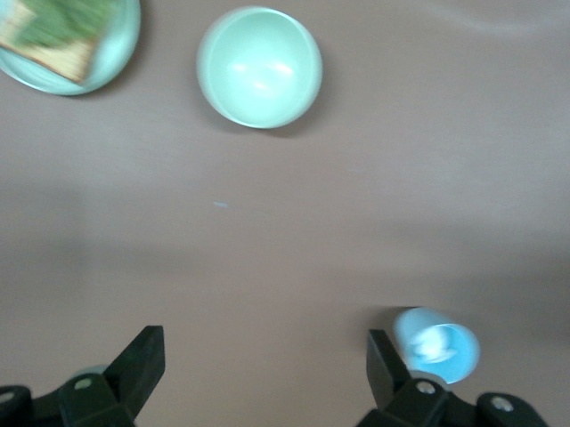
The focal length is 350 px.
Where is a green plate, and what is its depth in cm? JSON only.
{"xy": [116, 49], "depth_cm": 44.1}
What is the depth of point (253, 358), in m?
0.49
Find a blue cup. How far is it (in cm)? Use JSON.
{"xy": [440, 347], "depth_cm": 43.7}
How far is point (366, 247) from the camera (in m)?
0.47
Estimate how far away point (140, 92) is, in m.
0.45
